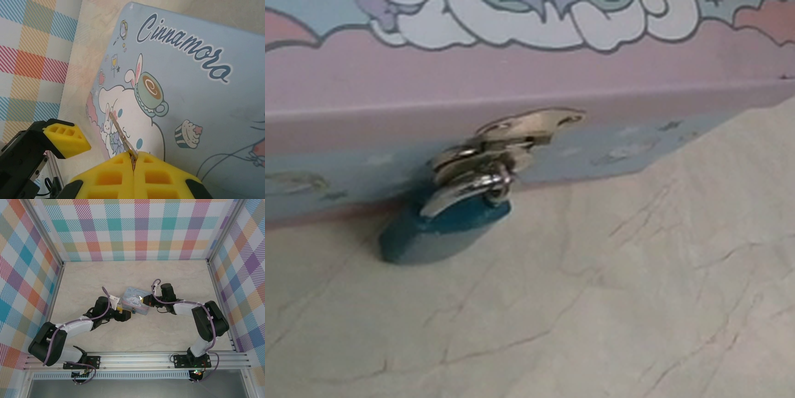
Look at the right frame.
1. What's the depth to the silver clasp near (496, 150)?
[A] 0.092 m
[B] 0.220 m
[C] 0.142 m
C
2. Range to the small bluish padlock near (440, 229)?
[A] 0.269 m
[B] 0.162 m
B
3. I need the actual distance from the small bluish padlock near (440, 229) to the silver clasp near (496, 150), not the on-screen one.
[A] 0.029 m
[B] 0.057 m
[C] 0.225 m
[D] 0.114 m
A
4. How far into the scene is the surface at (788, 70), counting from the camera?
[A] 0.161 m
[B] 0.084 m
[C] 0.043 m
A
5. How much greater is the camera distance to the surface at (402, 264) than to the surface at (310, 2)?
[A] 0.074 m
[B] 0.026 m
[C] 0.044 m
A
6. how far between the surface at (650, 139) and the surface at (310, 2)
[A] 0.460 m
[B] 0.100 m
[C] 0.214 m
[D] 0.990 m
B
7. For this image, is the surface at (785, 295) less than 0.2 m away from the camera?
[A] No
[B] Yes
A
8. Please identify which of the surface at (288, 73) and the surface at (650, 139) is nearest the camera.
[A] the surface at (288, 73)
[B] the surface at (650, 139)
A
